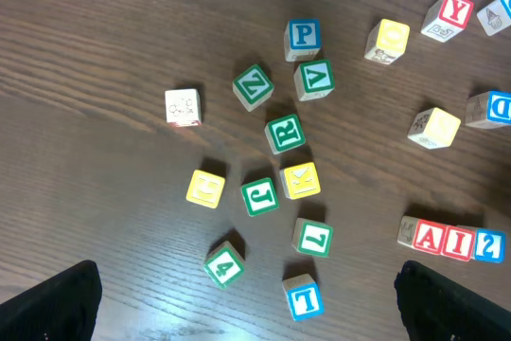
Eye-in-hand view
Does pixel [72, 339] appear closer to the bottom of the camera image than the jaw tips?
Yes.
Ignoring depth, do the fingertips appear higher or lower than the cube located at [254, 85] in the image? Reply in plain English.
The fingertips are lower in the image.
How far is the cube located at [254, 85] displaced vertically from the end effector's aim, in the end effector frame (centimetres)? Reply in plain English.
Estimate: 1.6 centimeters up.
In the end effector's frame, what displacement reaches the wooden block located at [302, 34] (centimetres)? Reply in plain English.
5.4 centimeters right, 6.0 centimeters up and 25.3 centimeters forward in the gripper frame.
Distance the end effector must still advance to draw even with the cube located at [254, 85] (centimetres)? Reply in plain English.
Around 22.8 centimeters to go.
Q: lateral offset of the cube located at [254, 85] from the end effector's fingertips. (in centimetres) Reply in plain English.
That's 0.8 centimeters right.
